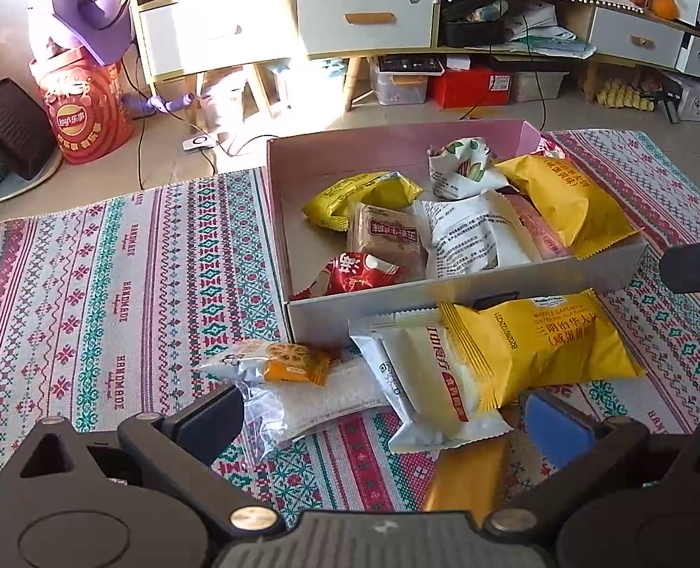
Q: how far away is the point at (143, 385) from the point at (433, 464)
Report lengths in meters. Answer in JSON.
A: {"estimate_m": 0.181}
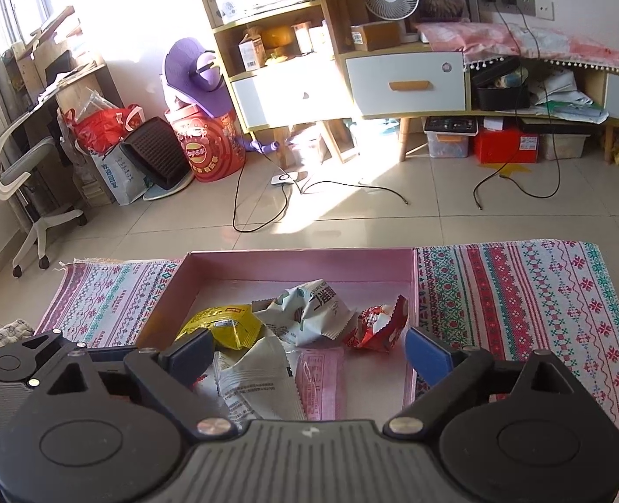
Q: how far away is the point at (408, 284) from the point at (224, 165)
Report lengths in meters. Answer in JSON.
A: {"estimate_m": 1.157}
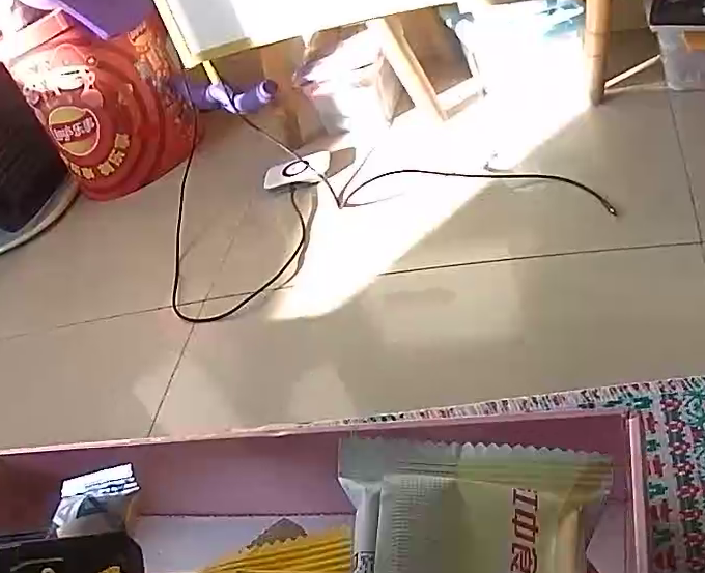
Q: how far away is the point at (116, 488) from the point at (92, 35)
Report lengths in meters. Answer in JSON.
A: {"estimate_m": 1.079}
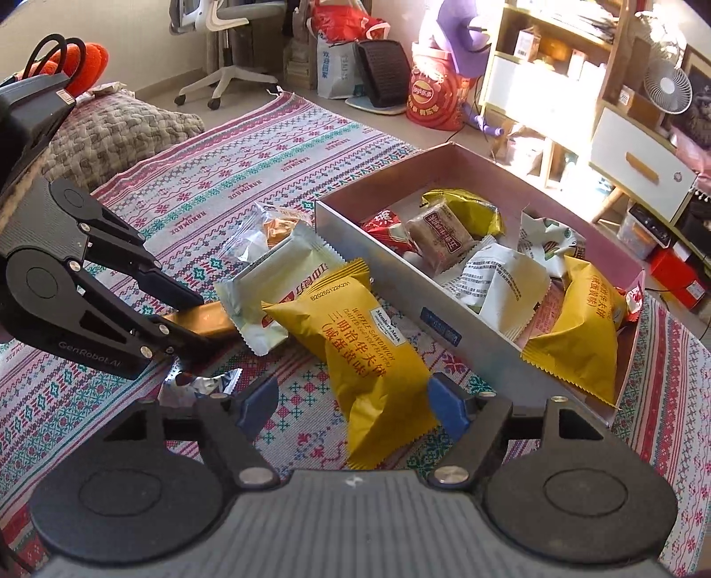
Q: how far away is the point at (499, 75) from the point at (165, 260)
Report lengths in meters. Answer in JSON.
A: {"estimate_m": 1.119}
